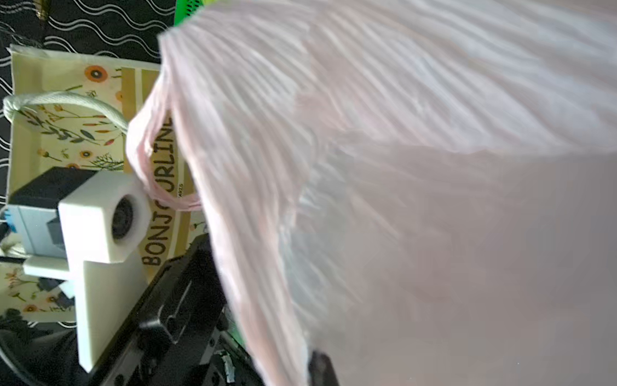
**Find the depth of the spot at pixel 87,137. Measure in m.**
Approximately 0.465 metres

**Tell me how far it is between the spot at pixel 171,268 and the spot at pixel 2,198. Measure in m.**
Approximately 0.564 metres

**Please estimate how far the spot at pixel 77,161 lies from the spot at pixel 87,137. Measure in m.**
Approximately 0.033 metres

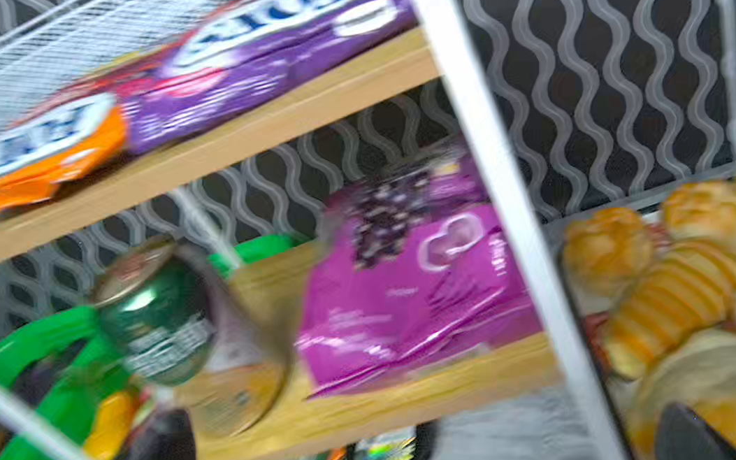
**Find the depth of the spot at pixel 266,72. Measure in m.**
Approximately 0.187 metres

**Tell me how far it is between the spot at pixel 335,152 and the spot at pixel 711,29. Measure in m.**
Approximately 0.446 metres

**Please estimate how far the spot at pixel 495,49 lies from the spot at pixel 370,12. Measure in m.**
Approximately 0.360 metres

